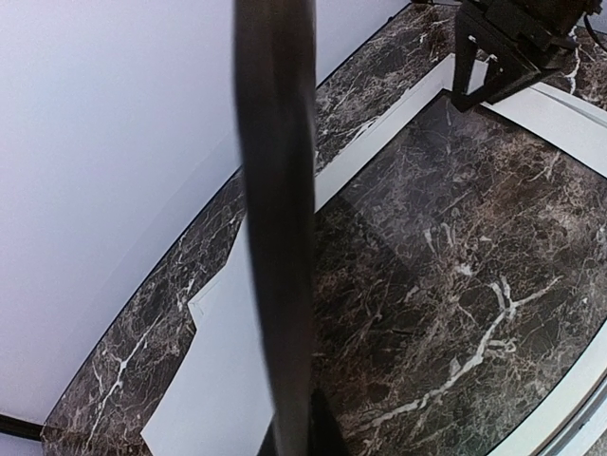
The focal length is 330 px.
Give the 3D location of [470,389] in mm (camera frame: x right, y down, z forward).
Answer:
(120, 109, 183)

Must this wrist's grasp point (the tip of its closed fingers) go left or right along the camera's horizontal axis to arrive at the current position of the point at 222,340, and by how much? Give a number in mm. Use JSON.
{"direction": "left", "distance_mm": 77}

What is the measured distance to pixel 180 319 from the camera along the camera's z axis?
36.3cm

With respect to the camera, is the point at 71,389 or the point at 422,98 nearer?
the point at 422,98

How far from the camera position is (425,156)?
0.298 m

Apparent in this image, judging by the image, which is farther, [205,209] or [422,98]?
[205,209]

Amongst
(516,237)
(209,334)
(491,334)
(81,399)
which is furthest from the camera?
(81,399)

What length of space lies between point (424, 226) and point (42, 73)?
1.466ft

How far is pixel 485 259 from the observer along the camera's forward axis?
0.222 m

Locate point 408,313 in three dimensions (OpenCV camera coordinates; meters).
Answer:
(0.087, 0.065, 0.235)

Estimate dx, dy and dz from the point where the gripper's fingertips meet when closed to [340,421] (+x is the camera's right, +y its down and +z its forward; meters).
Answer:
(0.031, 0.093, 0.126)

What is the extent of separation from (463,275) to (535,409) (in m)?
0.117

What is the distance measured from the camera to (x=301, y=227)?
22.6 cm

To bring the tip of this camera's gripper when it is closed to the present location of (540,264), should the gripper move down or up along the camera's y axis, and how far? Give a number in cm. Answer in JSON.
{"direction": "up", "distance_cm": 2.8}

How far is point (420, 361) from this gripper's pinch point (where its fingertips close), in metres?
0.155

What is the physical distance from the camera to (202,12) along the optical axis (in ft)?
1.134

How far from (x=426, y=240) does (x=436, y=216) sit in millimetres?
25

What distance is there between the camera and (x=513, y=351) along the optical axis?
7.02 inches

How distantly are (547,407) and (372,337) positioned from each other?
0.476ft

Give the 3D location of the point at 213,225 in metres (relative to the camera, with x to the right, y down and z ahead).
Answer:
(-0.107, -0.005, 0.416)

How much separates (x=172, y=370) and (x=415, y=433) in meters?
0.267

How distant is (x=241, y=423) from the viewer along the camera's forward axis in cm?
25.5

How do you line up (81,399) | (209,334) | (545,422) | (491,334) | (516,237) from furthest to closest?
(81,399) → (209,334) → (516,237) → (491,334) → (545,422)

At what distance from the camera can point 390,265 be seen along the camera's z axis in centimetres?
26.4

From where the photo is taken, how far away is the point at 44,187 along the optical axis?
332 mm

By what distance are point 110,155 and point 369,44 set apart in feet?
1.377

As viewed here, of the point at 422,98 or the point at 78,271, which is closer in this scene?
the point at 422,98
